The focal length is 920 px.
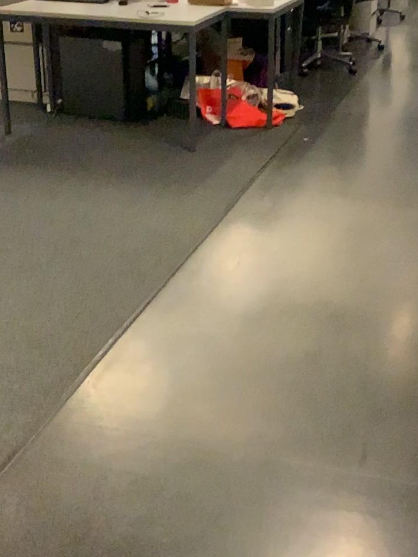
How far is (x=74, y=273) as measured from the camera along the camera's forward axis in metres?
3.55

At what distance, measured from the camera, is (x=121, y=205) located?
13.9 ft

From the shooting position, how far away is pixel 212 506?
2.32m

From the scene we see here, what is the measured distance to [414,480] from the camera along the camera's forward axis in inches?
94.3

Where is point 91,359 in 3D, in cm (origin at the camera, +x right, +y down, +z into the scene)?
(-37, 26, 296)

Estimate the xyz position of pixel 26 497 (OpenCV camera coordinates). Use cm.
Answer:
(-45, 54, 235)

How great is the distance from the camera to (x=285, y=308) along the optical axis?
329 centimetres

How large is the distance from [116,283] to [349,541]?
157 cm

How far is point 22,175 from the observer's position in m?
4.65

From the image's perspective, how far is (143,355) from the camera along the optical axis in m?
2.99

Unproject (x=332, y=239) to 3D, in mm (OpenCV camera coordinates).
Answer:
(525, -165, 3880)

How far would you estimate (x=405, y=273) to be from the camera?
11.7 feet

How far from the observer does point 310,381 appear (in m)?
2.85
